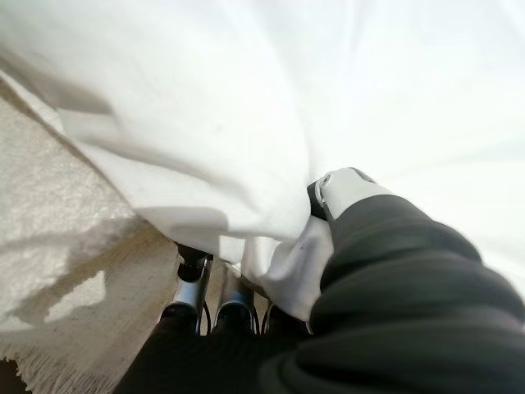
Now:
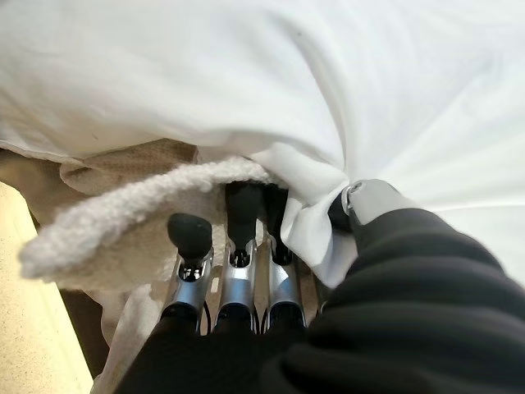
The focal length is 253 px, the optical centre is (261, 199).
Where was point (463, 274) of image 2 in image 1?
on the gripper
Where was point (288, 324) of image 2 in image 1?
on the gripper
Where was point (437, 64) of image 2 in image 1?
out of view
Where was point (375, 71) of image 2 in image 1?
out of view
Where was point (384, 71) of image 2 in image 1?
out of view
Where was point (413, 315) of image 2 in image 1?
on the gripper
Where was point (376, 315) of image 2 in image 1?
on the gripper
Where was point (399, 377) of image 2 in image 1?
on the gripper
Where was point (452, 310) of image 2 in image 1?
on the gripper
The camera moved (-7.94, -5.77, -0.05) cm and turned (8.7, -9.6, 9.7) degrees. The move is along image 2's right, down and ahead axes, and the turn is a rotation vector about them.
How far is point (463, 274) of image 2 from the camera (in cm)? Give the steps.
In image 1: it moves with the camera, so can't triangulate
Depth by eye ≈ 4.8 cm
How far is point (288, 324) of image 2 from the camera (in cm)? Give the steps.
In image 1: it moves with the camera, so can't triangulate
Depth by eye ≈ 8.7 cm
